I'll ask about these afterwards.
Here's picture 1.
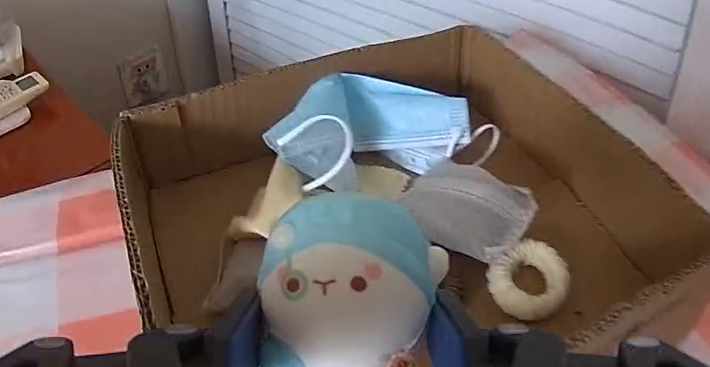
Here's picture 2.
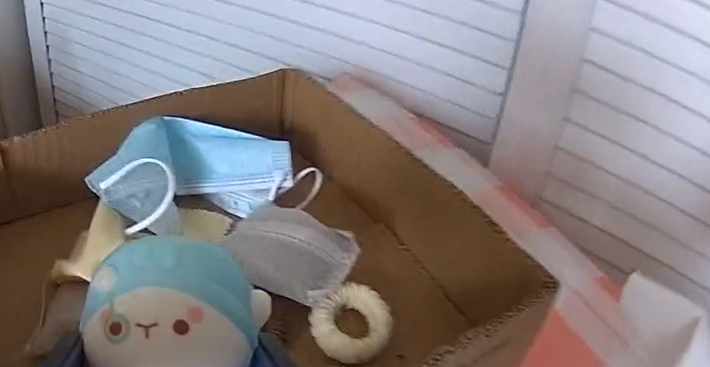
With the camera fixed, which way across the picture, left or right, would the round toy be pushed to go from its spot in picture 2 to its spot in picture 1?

Right.

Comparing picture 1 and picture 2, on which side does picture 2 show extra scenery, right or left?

Right.

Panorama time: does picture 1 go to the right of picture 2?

No.

